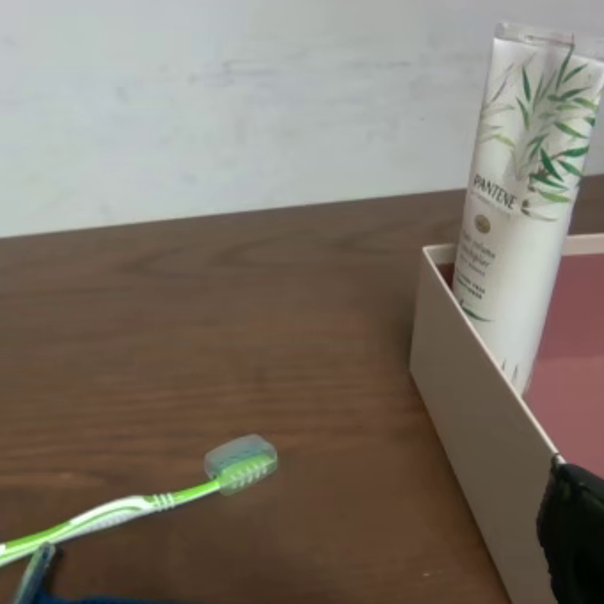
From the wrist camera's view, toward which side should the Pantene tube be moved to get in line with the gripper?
left
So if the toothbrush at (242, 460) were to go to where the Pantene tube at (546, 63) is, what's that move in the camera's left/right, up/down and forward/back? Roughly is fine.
right 13cm; up 19cm; back 7cm
